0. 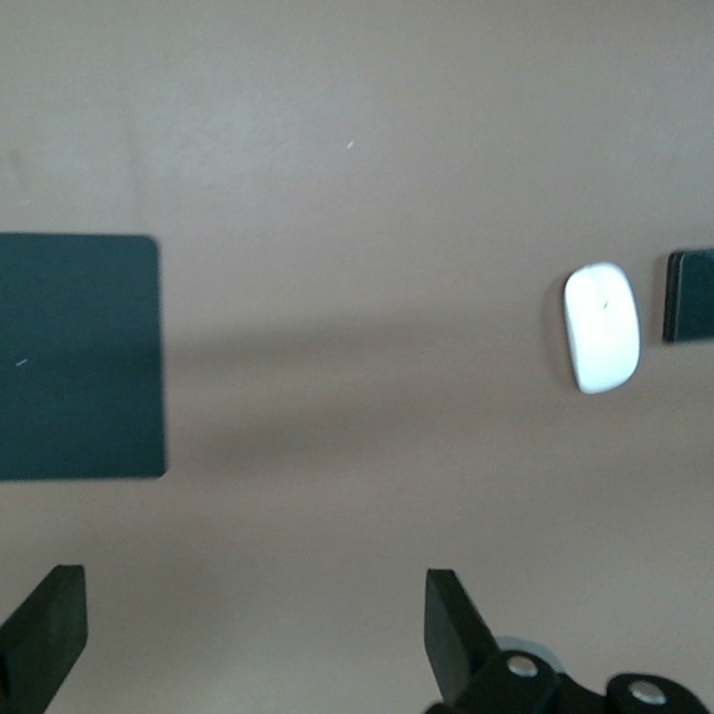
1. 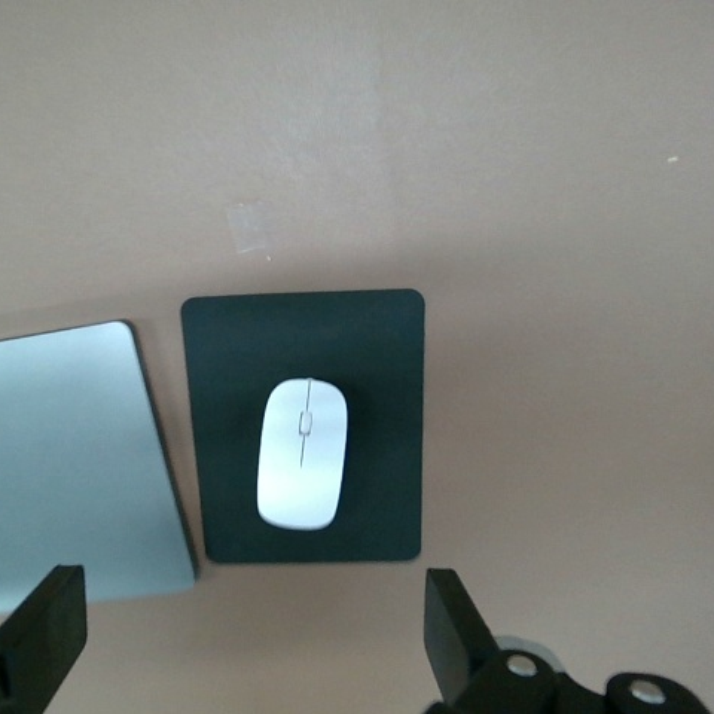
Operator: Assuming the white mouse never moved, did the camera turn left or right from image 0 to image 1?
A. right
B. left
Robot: A.
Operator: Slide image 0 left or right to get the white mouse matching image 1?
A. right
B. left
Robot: B.
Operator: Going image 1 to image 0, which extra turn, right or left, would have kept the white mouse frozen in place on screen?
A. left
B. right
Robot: B.
